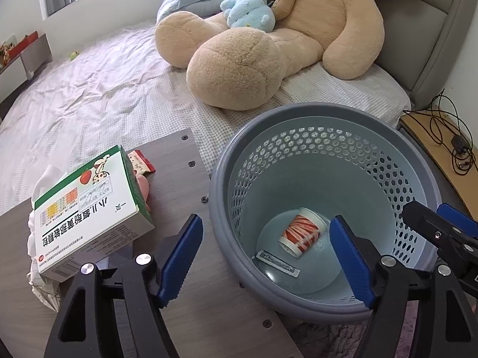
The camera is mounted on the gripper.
Picture-wise, does getting the red-white paper cup to the big teddy bear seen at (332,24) require moving it down or up?
up
Given the big teddy bear, is the grey perforated trash basket seen at (332,160) down or up from it in the picture?
down
From the camera's point of view, does the big teddy bear need to move closer or farther to get to the grey perforated trash basket seen at (332,160)?
closer
What is the depth of the big teddy bear relative to the red-white paper cup, as seen from the camera: closer or farther?
farther
